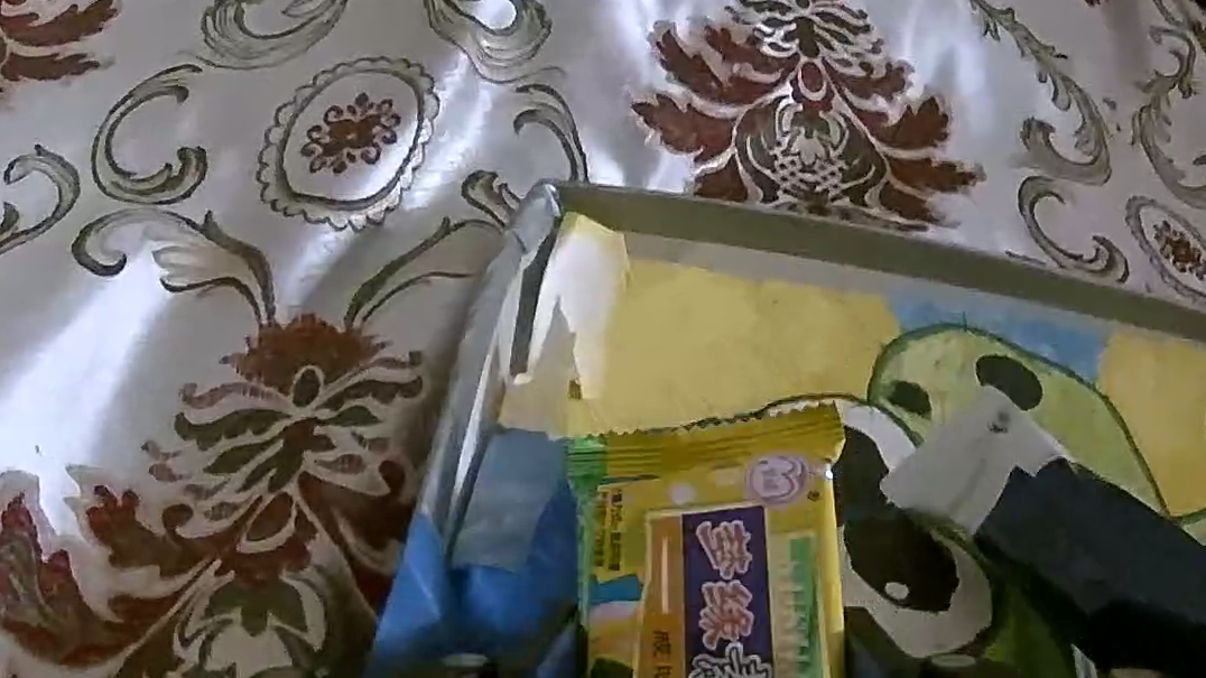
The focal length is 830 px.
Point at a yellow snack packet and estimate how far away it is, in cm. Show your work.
Location: (707, 529)
Edges: (588, 631), (840, 627)
Apparent span = sqrt((840 - 588)**2 + (631 - 627)**2) = 252 px
Actual span ~ 4.3 cm
Depth = focal length * actual span / apparent span = 830 * 4.3 / 252 = 14.2 cm
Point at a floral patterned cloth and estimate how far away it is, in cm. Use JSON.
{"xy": [191, 84], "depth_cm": 24.3}
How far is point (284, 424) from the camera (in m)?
0.191
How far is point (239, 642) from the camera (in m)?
0.134
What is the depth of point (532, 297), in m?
0.231
